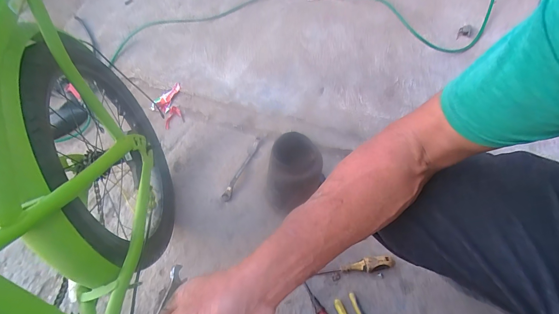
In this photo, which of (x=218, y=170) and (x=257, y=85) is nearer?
(x=218, y=170)

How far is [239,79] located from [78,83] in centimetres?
59.4

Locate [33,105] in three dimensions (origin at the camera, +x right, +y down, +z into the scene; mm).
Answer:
(-322, -67, 354)

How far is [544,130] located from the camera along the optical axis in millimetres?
228

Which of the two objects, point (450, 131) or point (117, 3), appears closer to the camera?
point (450, 131)

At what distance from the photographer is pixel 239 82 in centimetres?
94.7

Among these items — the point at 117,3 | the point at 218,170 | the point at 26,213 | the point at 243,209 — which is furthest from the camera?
the point at 117,3

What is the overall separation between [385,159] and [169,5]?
113.6 cm

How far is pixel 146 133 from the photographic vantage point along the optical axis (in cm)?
70.6

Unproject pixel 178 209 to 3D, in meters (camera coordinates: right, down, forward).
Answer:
(-0.261, 0.137, 0.701)

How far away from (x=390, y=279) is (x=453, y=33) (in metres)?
0.79

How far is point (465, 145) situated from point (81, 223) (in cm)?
47.3

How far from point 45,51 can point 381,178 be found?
483mm

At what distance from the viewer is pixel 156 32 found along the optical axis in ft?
3.31

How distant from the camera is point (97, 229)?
391mm

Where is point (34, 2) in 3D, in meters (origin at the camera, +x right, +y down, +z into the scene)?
(-0.315, -0.198, 0.348)

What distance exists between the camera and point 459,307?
57.7 cm

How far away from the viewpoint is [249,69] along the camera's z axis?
95.8 centimetres

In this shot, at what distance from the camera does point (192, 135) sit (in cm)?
86.6

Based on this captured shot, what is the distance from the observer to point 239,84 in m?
0.95

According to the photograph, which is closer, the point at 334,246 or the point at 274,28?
the point at 334,246

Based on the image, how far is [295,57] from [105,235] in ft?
2.49

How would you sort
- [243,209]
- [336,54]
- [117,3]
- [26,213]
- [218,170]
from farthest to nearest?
[117,3] > [336,54] > [218,170] > [243,209] > [26,213]
